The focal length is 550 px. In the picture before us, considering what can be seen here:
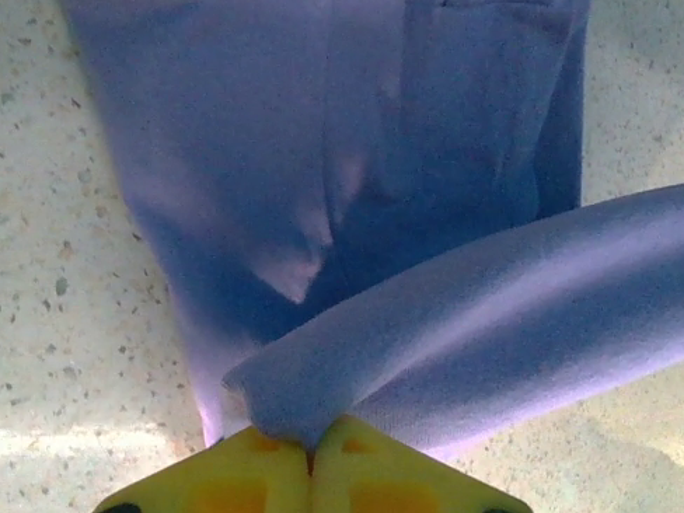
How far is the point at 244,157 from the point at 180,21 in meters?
0.045

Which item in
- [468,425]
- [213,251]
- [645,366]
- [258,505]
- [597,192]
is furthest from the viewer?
[597,192]

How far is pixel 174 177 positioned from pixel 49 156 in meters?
0.036

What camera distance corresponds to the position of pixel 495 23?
22.4 cm

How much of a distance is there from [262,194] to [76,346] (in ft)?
0.251

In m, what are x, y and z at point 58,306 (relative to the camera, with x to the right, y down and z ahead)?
(-0.085, 0.015, 0.157)

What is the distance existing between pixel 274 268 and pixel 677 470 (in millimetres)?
469

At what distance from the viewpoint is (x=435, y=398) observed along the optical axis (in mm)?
116

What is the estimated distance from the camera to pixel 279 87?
0.581 feet

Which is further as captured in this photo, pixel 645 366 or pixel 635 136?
pixel 635 136

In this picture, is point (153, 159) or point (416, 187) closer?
point (153, 159)

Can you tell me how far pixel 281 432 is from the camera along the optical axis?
0.080 meters

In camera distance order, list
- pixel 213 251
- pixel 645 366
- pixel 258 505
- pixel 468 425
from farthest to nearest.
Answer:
1. pixel 213 251
2. pixel 645 366
3. pixel 468 425
4. pixel 258 505

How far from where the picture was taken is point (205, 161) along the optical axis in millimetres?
168

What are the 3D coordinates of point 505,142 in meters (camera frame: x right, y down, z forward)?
(0.069, -0.049, 0.237)

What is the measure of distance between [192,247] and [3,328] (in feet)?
0.195

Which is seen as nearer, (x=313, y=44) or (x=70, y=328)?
(x=70, y=328)

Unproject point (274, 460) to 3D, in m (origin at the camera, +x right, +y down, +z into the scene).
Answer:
(-0.009, 0.028, 0.074)

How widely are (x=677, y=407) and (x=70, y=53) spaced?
19.51 inches

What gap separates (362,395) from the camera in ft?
0.307

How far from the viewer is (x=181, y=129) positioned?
0.162 meters

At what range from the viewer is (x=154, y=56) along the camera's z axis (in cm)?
15.4

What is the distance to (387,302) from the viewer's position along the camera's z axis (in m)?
0.103
